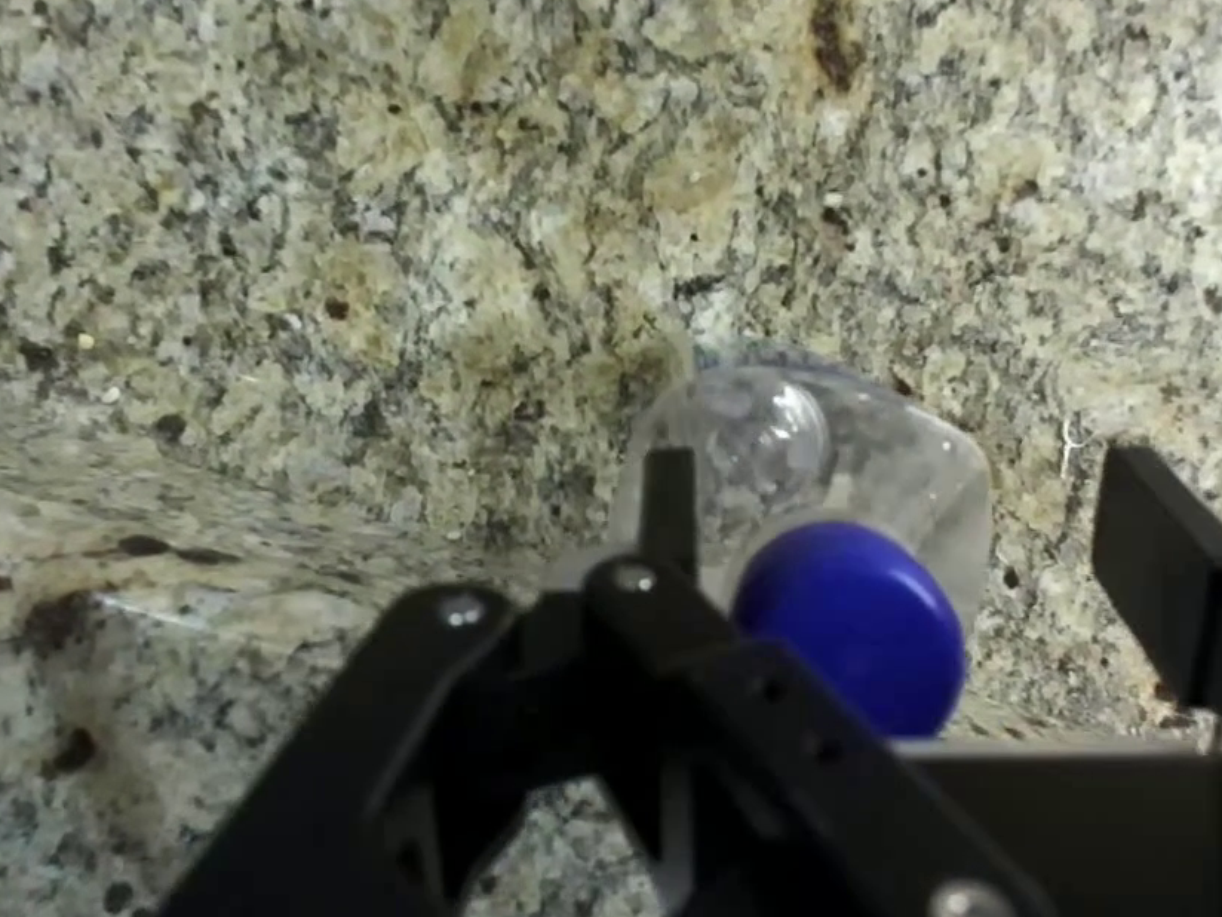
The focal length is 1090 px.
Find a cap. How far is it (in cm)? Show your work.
Position in the image: (853, 622)
Endpoints: (765, 545), (960, 692)
Apparent span = sqrt((960 - 765)**2 + (692 - 545)**2) = 244 px
Physical span ~ 3.1 cm
Depth = focal length * physical span / apparent span = 1090 * 3.1 / 244 = 13.8 cm
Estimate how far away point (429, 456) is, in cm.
30.9
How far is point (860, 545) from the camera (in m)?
0.142
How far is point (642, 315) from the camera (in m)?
0.308
